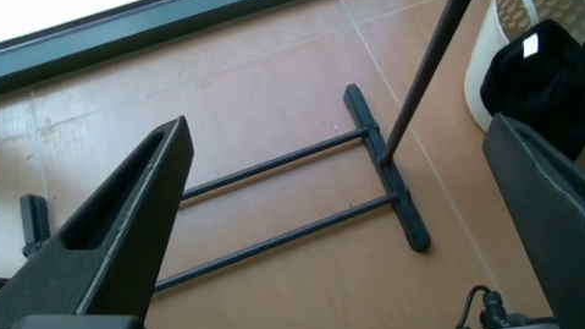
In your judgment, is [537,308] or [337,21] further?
[337,21]

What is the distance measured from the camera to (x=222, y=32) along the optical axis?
3.516 ft

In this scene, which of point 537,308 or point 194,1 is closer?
point 537,308

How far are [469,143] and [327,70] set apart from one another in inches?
15.19

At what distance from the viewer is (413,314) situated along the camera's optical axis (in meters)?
0.79

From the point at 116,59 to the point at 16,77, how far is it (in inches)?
9.43

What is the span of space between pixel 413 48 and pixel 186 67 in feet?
1.94

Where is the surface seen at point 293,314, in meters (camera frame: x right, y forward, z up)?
(0.004, 0.813, -0.300)

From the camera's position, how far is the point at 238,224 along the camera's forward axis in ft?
2.90

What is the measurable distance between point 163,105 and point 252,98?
0.22 m

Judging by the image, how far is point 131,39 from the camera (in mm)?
1033

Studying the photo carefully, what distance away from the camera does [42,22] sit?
1080 mm

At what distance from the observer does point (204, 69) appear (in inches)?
40.49

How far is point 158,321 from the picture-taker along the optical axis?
32.78 inches

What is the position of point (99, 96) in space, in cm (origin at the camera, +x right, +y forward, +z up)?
(-48.5, 102.1, 17.4)

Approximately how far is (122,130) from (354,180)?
568 millimetres

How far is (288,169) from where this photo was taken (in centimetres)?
92.1

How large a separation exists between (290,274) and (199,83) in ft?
1.70

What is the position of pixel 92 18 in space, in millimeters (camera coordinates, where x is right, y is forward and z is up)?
(-530, 1062, 387)

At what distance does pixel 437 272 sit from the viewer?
2.675ft
